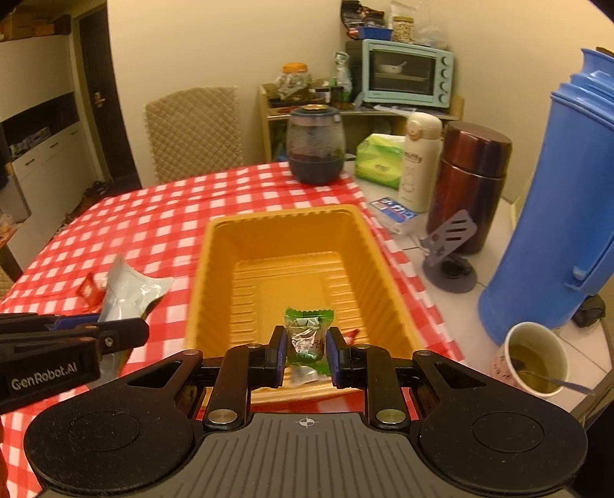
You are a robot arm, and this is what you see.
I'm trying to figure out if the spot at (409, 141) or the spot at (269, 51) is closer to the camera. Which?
The spot at (409, 141)
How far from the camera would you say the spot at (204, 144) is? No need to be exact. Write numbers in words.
One hundred thirteen centimetres
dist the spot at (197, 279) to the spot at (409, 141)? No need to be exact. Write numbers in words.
Forty centimetres
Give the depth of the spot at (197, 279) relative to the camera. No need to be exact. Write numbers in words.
Thirty-one centimetres
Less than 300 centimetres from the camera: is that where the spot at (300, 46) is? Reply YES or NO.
YES
